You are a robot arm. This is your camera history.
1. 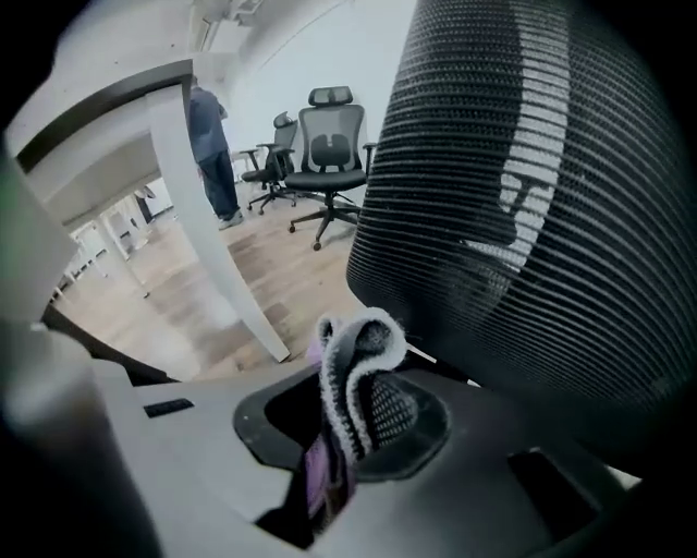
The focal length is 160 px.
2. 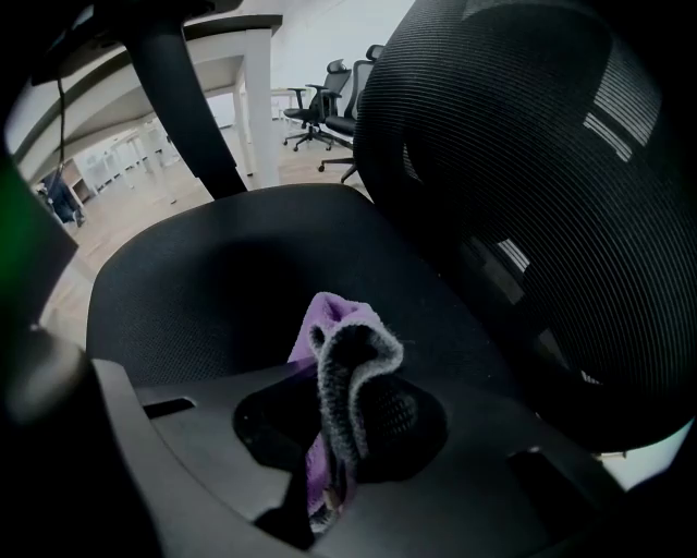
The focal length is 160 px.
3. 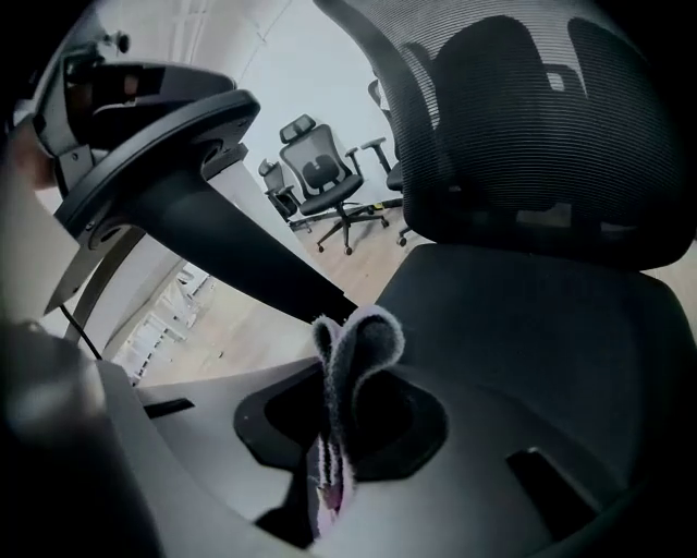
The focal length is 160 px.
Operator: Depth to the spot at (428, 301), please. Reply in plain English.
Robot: The estimated depth of the spot at (428, 301) from the camera is 18.9 centimetres.
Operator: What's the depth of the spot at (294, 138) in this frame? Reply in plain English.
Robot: The spot at (294, 138) sits 129.0 centimetres from the camera.
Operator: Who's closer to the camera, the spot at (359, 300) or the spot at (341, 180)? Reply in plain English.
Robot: Depth-wise, of the spot at (359, 300) and the spot at (341, 180), the nearer is the spot at (359, 300).
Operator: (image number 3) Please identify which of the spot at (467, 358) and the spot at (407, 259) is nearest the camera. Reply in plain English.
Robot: Between the spot at (407, 259) and the spot at (467, 358), the nearer to the camera turns out to be the spot at (467, 358).
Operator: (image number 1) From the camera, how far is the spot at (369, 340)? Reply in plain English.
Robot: Relative to the camera, the spot at (369, 340) sits at a depth of 8.9 centimetres.
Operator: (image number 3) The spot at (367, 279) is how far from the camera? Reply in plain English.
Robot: Relative to the camera, the spot at (367, 279) sits at a depth of 101.0 centimetres.
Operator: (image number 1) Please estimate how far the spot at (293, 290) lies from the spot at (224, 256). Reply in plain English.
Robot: The spot at (224, 256) lies at a distance from the spot at (293, 290) of about 60.1 centimetres.
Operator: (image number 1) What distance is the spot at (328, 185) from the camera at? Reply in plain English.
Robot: From the lens, the spot at (328, 185) is about 92.5 centimetres away.
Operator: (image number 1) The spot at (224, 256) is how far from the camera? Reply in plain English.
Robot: The distance between the lens and the spot at (224, 256) is 26.3 centimetres.
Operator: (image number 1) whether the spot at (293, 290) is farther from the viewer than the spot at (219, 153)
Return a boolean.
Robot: false
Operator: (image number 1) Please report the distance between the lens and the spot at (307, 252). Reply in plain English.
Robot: The camera's distance to the spot at (307, 252) comes out to 111.9 centimetres.
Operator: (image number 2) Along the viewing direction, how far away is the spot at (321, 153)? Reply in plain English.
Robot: The range from the camera to the spot at (321, 153) is 159.6 centimetres.
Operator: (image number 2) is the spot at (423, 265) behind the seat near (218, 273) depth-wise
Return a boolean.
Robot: true
